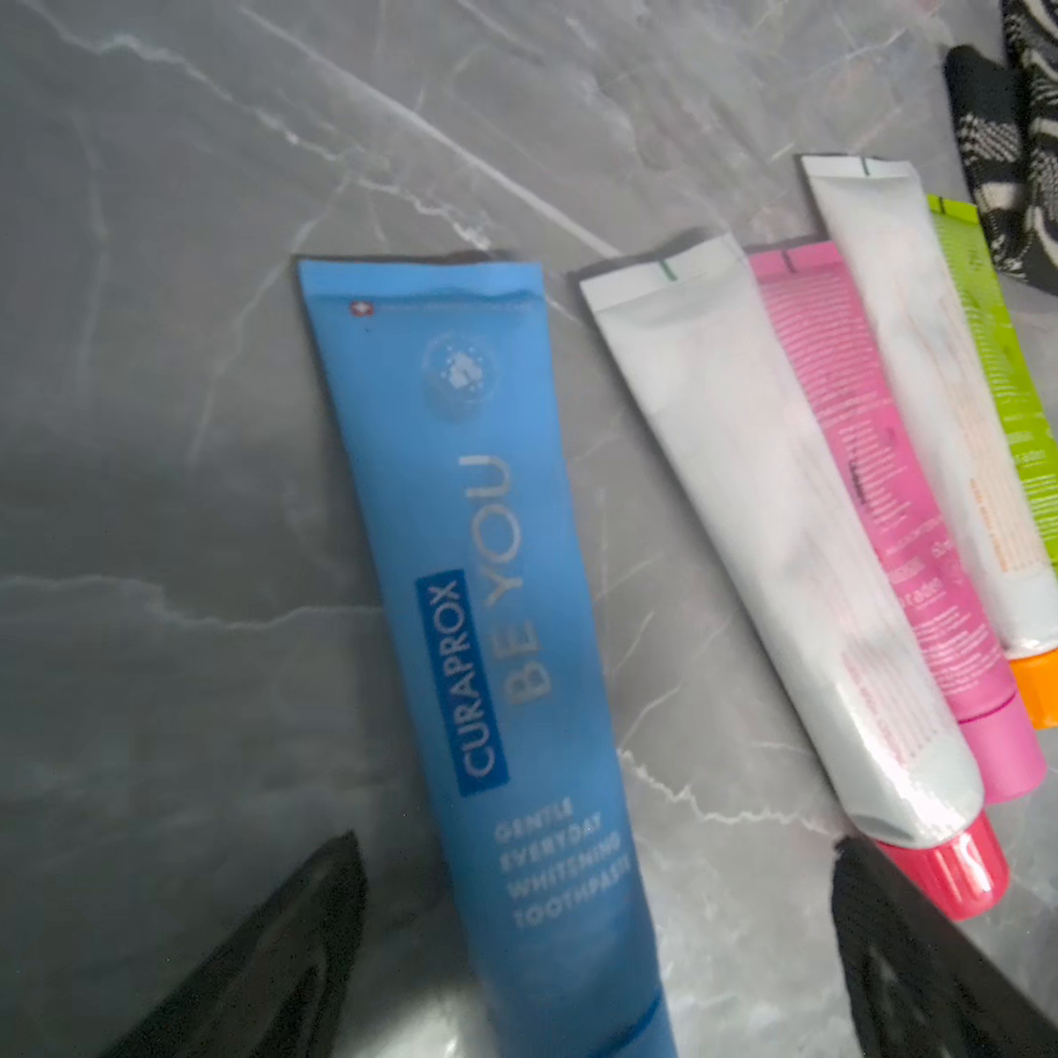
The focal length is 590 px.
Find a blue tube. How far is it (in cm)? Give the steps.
Position in the image: (487, 585)
Edge pixels: (401, 672), (597, 638)
Span in the image = √((597 - 401)² + (672 - 638)²) = 199 px
Physical span ≈ 3.4 cm
Depth = focal length × physical span / span in the image = 590 × 3.4 / 199 = 10.1 cm
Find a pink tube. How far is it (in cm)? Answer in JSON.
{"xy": [890, 514], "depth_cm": 15.3}
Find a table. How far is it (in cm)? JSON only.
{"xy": [63, 457], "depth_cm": 8.6}
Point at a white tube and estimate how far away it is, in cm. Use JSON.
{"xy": [780, 568], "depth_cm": 13.2}
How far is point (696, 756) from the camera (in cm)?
13.4
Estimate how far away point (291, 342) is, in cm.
10.3
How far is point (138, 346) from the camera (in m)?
0.092
